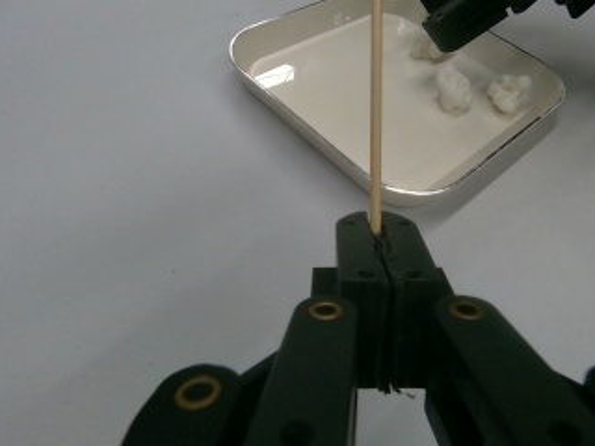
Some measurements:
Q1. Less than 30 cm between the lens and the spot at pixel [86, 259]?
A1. Yes.

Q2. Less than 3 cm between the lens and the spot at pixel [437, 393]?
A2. No.

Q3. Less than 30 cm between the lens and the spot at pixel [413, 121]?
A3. Yes.

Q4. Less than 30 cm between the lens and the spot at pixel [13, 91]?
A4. Yes.

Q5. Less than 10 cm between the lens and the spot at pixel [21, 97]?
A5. No.

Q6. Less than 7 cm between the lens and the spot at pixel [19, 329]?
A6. No.

